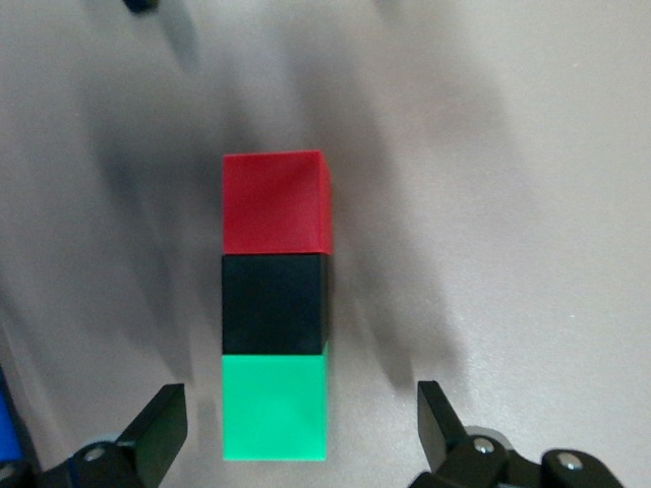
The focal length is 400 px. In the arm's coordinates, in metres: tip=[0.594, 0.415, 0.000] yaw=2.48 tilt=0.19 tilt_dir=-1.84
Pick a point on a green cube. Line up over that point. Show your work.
Green cube: at (274, 405)
Going straight down, the gripper lands at: (302, 388)
Gap right in the image ≈ -0.005 m
Gap up in the image ≈ 0.006 m, ignoring height (the point only appears below the landing spot because of the viewpoint)
Image right, in the arm's axes = (cos(yaw), sin(yaw)) = (cos(2.48), sin(2.48)) = (-0.789, 0.614)
Image up, in the arm's axes = (-sin(yaw), cos(yaw)) = (-0.614, -0.789)
Move = gap right · image right + gap up · image up = -0.005 · (-0.789, 0.614) + 0.006 · (-0.614, -0.789) = (0.000, -0.008) m
New position = tip + move = (0.594, 0.415) + (0.000, -0.008) = (0.594, 0.407) m
Length of the move = √(0.000² + (-0.008)²) = 0.008 m
Lined up before moving (within 0.02 m)? 0.008 < 0.02, so yes
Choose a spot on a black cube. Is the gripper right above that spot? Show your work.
Black cube: at (274, 303)
Going straight down, the gripper lands at: (302, 388)
Gap right in the image ≈ -0.004 m
Gap up in the image ≈ 0.038 m
Image right, in the arm's axes = (cos(yaw), sin(yaw)) = (cos(2.48), sin(2.48)) = (-0.789, 0.614)
Image up, in the arm's axes = (-sin(yaw), cos(yaw)) = (-0.614, -0.789)
Move = gap right · image right + gap up · image up = -0.004 · (-0.789, 0.614) + 0.038 · (-0.614, -0.789) = (-0.020, -0.032) m
New position = tip + move = (0.594, 0.415) + (-0.020, -0.032) = (0.574, 0.383) m
Length of the move = √((-0.020)² + (-0.032)²) = 0.038 m
Lined up (within 0.02 m)? 0.038 ≥ 0.02, so no
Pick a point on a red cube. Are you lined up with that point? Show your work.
Red cube: at (276, 201)
Going straight down, the gripper lands at: (302, 388)
Gap right in the image ≈ -0.003 m
Gap up in the image ≈ 0.072 m
Image right, in the arm's axes = (cos(yaw), sin(yaw)) = (cos(2.48), sin(2.48)) = (-0.789, 0.614)
Image up, in the arm's axes = (-sin(yaw), cos(yaw)) = (-0.614, -0.789)
Move = gap right · image right + gap up · image up = -0.003 · (-0.789, 0.614) + 0.072 · (-0.614, -0.789) = (-0.042, -0.059) m
New position = tip + move = (0.594, 0.415) + (-0.042, -0.059) = (0.552, 0.356) m
Length of the move = √((-0.042)² + (-0.059)²) = 0.072 m
Lined up (within 0.02 m)? 0.072 ≥ 0.02, so no
